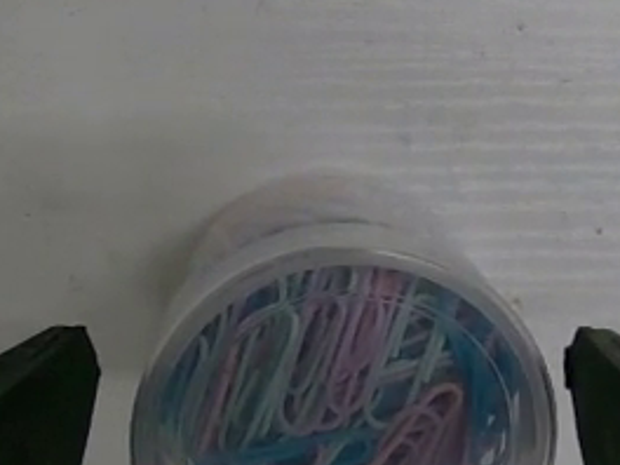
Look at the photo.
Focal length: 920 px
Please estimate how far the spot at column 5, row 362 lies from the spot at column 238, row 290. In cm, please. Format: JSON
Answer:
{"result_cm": 3.3}
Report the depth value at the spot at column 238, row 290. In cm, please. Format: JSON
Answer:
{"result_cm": 12.9}
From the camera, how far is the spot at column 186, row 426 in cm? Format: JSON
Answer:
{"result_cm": 13.2}
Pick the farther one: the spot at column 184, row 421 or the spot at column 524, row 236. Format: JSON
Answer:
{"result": "spot at column 524, row 236"}
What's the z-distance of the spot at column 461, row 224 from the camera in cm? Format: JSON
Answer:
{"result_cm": 17.1}
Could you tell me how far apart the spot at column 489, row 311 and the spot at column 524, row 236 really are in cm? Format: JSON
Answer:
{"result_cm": 4.6}
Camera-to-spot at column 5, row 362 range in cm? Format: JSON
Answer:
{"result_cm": 12.7}
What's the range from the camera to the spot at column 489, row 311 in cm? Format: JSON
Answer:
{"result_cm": 13.1}
